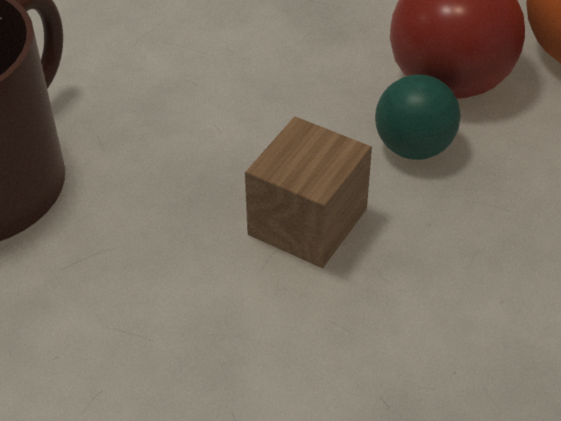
Operator: From the camera, how far is the ball located at x=417, y=117?
Robot: 49.1 cm from the camera.
Operator: please estimate depth for the block located at x=308, y=190
Robot: I'd estimate 44.7 cm.
Operator: Is the gap between the camera and the surface at x=454, y=102 smaller than 80 cm? (yes/no)
Robot: Yes.
